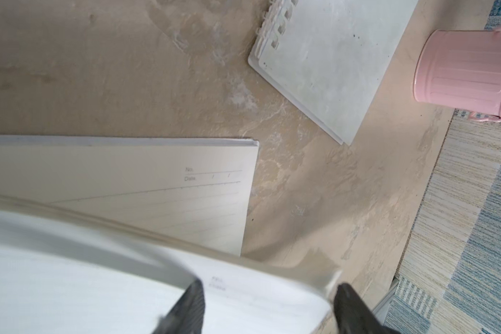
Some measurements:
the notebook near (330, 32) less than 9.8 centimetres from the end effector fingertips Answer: nope
